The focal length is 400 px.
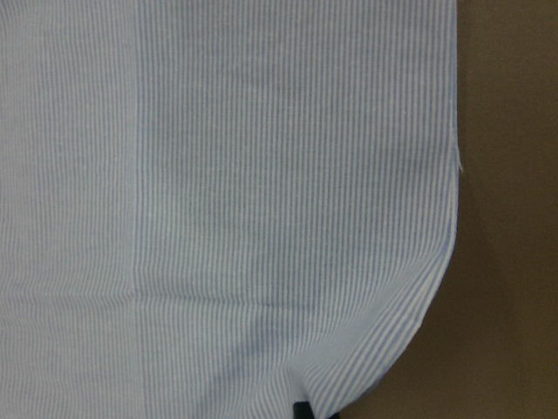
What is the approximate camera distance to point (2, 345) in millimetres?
227

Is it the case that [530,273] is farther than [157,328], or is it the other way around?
[157,328]

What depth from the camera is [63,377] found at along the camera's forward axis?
0.221 metres

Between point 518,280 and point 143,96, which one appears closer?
point 518,280

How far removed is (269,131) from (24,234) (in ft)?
0.479

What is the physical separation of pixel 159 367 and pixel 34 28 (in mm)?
191

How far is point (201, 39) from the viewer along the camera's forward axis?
0.645ft

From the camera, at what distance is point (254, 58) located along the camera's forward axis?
19.2 centimetres

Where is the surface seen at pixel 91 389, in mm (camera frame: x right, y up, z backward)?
(-103, -99, -219)

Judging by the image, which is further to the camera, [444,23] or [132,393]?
[132,393]

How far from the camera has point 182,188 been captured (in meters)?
0.203

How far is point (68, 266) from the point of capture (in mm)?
215

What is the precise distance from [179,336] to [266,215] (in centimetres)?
7.8

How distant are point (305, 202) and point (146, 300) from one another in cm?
9.7

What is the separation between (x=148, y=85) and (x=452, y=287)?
175 millimetres

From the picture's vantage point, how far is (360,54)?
7.24 inches

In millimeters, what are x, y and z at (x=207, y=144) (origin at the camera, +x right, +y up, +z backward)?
(-36, 32, -200)

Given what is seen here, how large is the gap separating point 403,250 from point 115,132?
0.155 meters

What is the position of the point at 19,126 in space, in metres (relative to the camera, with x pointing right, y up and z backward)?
(-0.140, 0.044, -0.216)

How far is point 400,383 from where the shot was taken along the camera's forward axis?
0.626 ft

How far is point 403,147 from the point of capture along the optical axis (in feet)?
0.599
